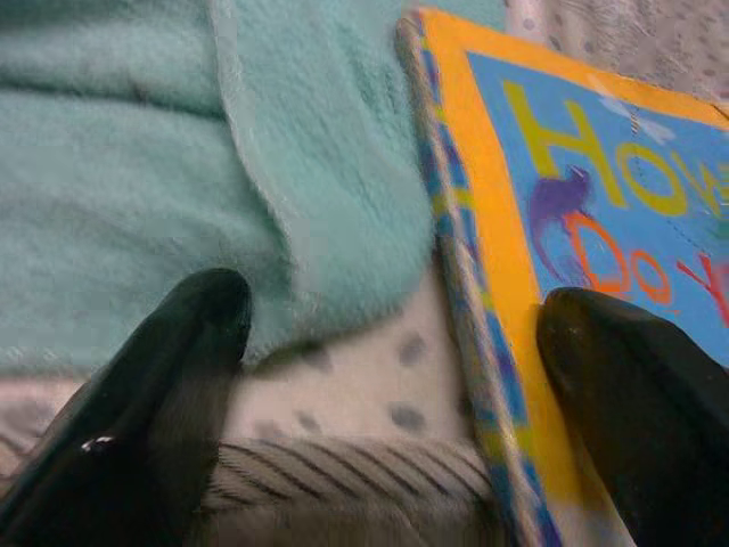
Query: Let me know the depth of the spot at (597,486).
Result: 0.088 m
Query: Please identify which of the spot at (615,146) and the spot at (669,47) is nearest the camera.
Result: the spot at (615,146)
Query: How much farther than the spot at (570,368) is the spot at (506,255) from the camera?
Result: 0.021 m
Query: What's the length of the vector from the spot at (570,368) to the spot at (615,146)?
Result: 0.097 m
